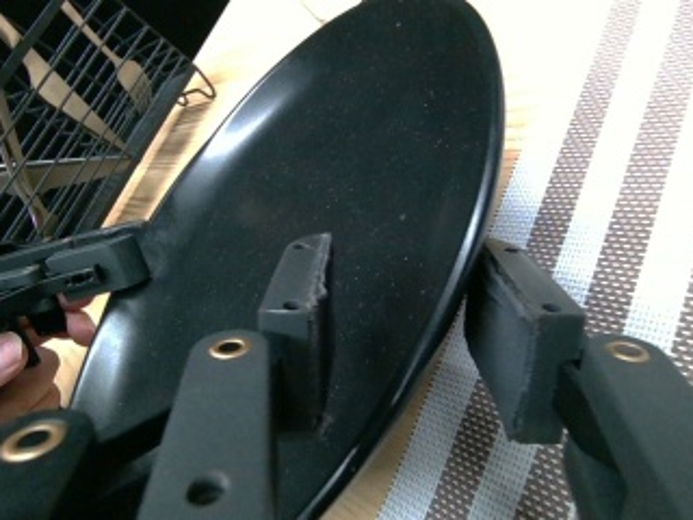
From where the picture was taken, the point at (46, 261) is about 222 mm away.
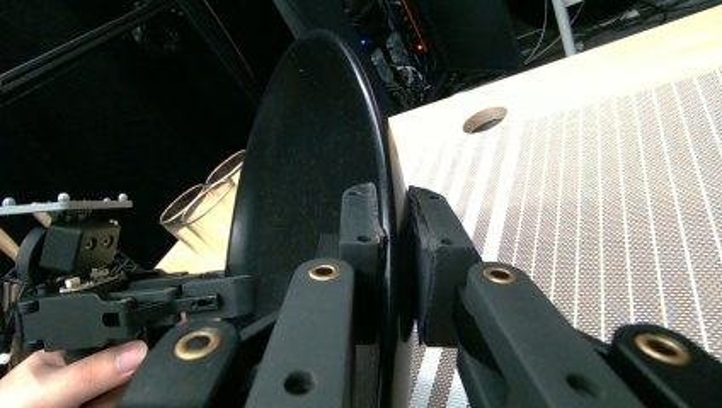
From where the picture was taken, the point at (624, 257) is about 212 mm away.
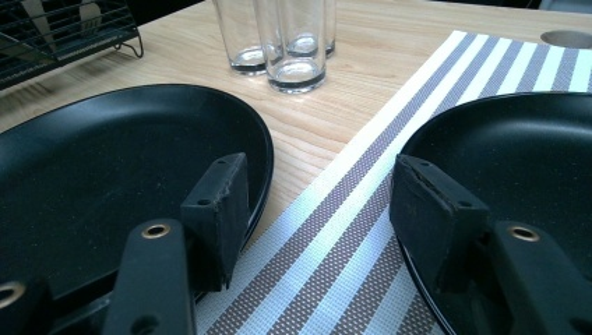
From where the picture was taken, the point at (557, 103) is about 193 mm away.
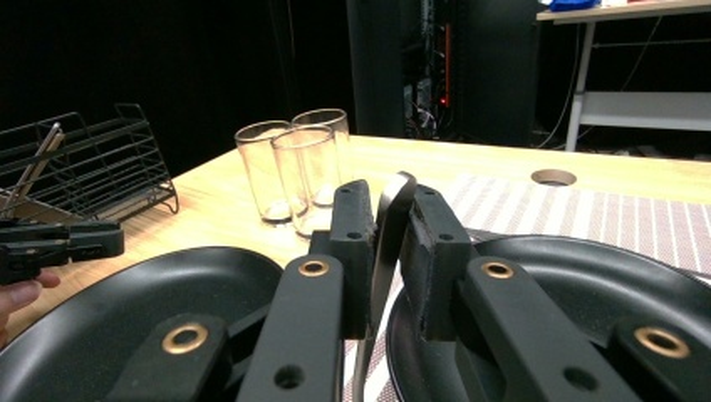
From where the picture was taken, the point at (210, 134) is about 1374 mm away.
